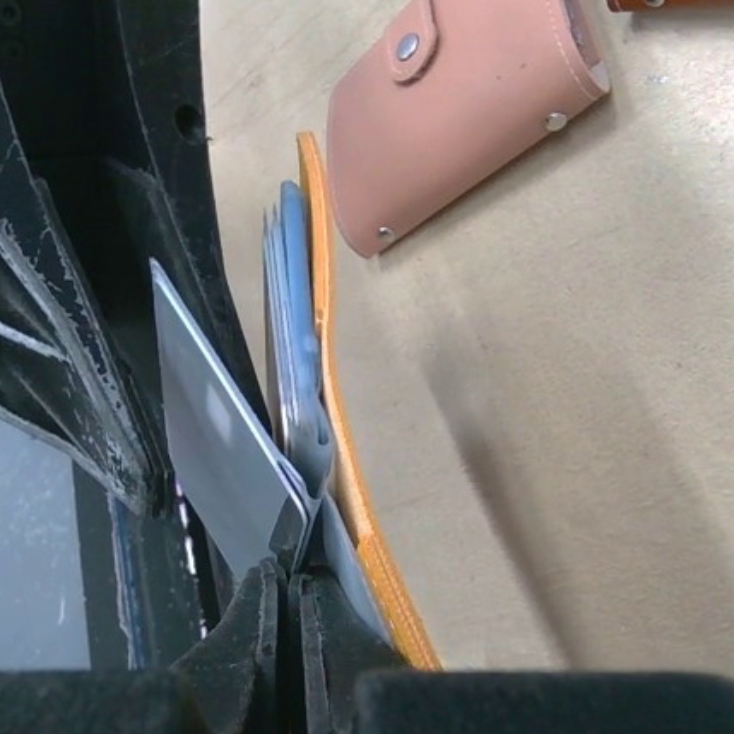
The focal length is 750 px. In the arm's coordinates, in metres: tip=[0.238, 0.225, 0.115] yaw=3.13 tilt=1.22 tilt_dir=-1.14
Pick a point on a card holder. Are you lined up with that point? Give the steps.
Card holder: at (478, 76)
Spot straight below the gripper: (575, 608)
Offset right in the image ≈ 0.003 m
Offset up in the image ≈ 0.166 m
Image right, in the arm's axes = (cos(yaw), sin(yaw)) = (cos(3.13), sin(3.13)) = (-1.000, 0.012)
Image up, in the arm's axes = (-sin(yaw), cos(yaw)) = (-0.012, -1.000)
Move = offset right · image right + offset up · image up = 0.003 · (-1.000, 0.012) + 0.166 · (-0.012, -1.000) = (-0.005, -0.166) m
Goal = tip + move = (0.238, 0.225) + (-0.005, -0.166) = (0.233, 0.059) m
Distance to move = √((-0.005)² + (-0.166)²) = 0.166 m
Lined up (within 0.02 m)? 0.166 ≥ 0.02, so no
